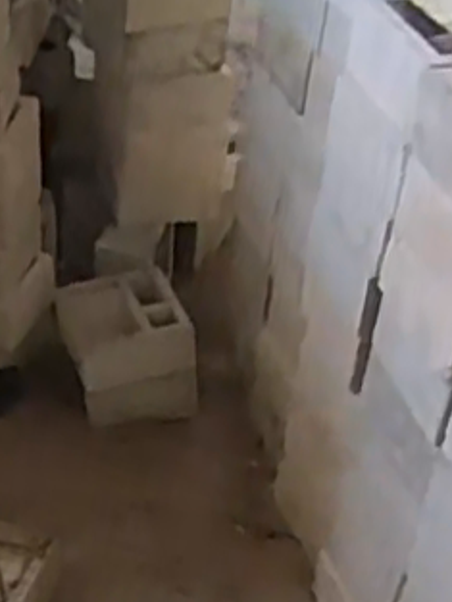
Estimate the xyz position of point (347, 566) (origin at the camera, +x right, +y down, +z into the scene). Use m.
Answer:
(0.185, 0.403, 1.733)

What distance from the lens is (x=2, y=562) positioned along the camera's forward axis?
167.5 cm

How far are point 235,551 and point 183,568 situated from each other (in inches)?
4.51

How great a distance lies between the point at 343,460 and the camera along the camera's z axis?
170.1 centimetres

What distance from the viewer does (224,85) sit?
7.363 ft

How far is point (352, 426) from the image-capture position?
164.7 cm

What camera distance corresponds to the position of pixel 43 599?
1680 mm

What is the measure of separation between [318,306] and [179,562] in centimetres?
48.6

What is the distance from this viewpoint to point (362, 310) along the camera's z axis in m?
1.58

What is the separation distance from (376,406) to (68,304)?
74.3 cm

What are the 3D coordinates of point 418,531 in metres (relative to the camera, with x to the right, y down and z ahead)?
(0.256, 0.307, 1.524)

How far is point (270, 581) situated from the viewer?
1864 mm

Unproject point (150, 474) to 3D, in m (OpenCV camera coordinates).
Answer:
(-0.126, 0.292, 1.929)

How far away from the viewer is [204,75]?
2163 millimetres

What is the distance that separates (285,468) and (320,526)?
0.612 ft

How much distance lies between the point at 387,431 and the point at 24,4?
90.4 centimetres

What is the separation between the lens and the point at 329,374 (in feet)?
5.54
